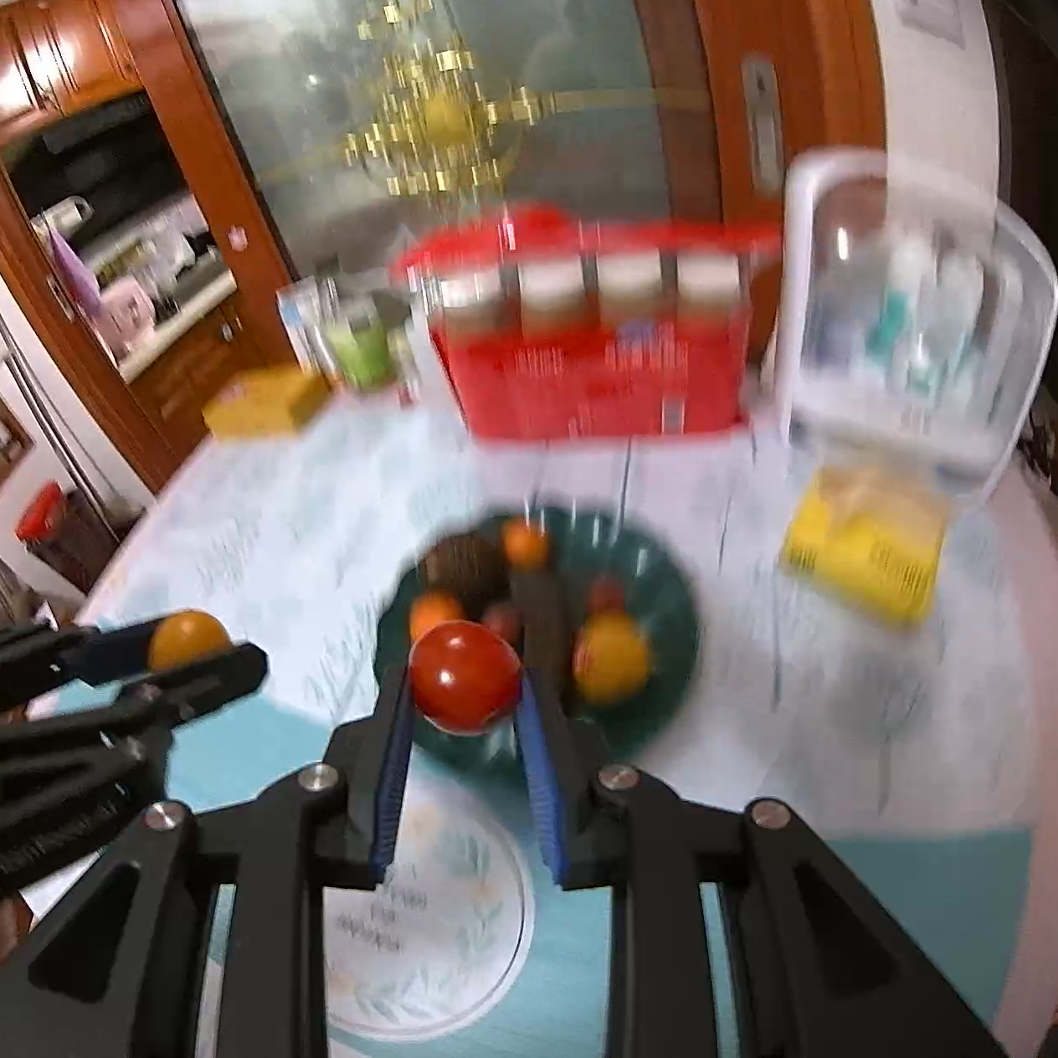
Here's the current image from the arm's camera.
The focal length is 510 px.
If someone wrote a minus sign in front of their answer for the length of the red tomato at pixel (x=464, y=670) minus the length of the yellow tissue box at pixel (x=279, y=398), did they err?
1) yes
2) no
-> 2
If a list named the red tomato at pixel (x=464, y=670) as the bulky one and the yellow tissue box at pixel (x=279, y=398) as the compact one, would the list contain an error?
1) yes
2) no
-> 1
